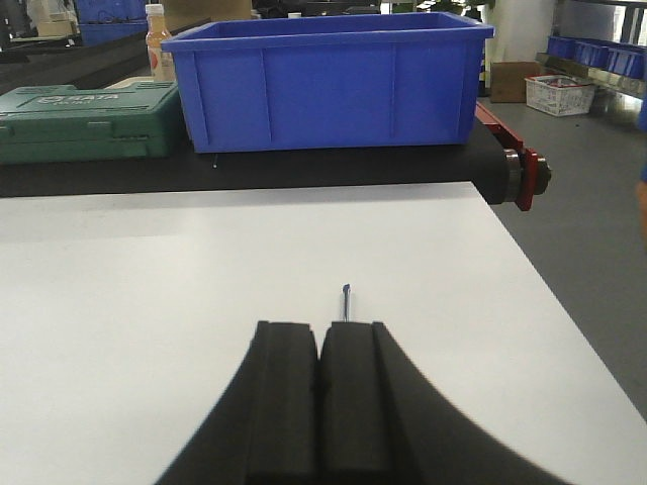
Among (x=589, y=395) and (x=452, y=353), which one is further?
(x=452, y=353)

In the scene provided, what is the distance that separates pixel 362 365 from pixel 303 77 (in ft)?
2.257

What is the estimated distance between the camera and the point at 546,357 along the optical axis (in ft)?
1.348

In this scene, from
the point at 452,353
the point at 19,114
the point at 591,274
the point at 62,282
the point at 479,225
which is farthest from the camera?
the point at 591,274

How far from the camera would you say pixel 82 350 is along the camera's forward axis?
1.460ft

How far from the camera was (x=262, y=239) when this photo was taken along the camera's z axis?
619mm

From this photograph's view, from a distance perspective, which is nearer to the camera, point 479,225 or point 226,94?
point 479,225

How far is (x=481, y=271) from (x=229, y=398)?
48.0cm

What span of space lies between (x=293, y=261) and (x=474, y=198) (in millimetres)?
287

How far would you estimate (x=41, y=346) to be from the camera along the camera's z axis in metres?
0.452

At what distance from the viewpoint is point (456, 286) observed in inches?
20.01

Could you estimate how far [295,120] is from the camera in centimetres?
77.3

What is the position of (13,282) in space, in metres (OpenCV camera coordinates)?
(-0.340, 0.064, 0.553)

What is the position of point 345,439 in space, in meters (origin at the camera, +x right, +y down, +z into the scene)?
(0.003, 0.034, 0.080)

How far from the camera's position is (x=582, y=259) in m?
1.764

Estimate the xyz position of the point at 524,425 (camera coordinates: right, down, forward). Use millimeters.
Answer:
(138, 140, 350)

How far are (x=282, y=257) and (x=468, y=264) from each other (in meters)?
0.207

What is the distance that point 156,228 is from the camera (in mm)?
661

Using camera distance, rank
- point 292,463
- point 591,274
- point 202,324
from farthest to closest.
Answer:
point 591,274
point 202,324
point 292,463

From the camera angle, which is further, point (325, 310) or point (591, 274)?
point (591, 274)

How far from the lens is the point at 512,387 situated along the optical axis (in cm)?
38.3

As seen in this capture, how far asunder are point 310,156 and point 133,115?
10.88 inches

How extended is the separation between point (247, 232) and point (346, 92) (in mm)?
270
